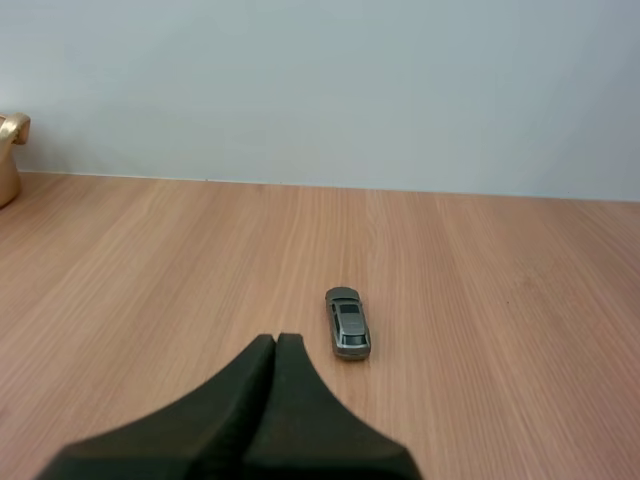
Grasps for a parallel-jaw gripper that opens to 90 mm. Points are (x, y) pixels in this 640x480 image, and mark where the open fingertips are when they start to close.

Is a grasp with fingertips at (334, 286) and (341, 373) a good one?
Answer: Yes

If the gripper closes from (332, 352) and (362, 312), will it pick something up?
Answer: No

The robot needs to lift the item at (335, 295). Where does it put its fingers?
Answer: [[313, 327], [375, 322]]

